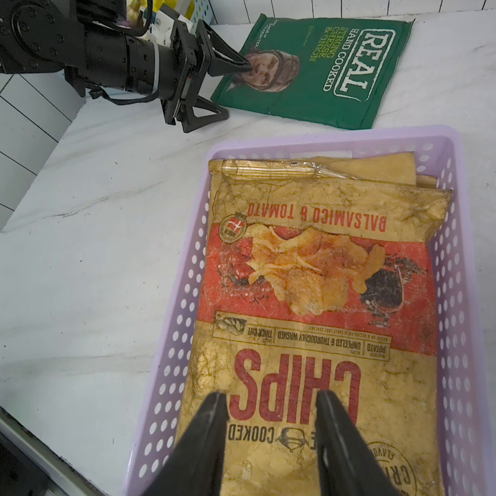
Question: Moving left or right — which one takes the gripper toward the CHIPS bag near (313, 279)?
1: right
2: left
Answer: 1

Question: Vertically in the frame, which direction is the CHIPS bag near (313, 279) from the basket near (337, 145): down or up?
1: down
2: up
Answer: 1

Question: Please indicate whether the robot's gripper is to the left or right of the basket near (337, 145) in the image.
1: left
2: right
Answer: 1

Question: would the gripper's fingertips end up beyond the basket near (337, 145) after going 0.5 meters forward?
1: Yes
2: No
Answer: 1

